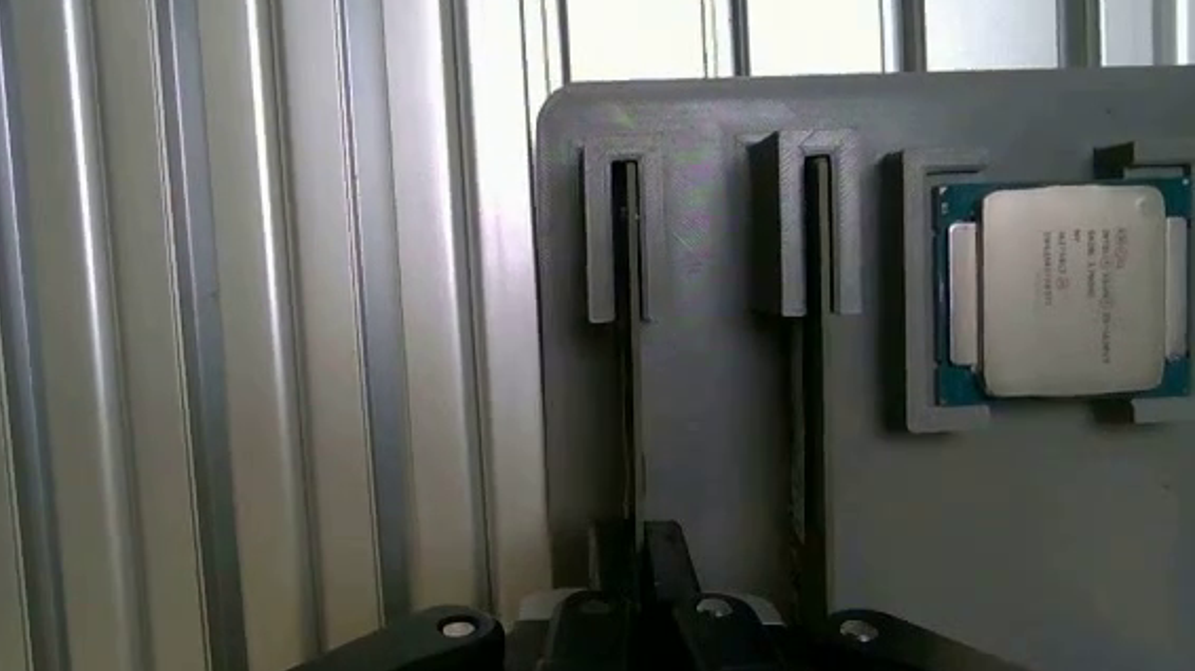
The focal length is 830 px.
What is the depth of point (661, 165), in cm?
17.3
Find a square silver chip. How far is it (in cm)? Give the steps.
Pixel: (1073, 256)
Edge pixels: (1073, 186), (1073, 395)
Span in pixels = 395 − 186 = 209 px
Physical span ≈ 4.1 cm
Distance = focal length × physical span ÷ span in pixels = 830 × 4.1 ÷ 209 = 16.3 cm
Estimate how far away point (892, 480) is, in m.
0.177
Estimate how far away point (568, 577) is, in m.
0.180
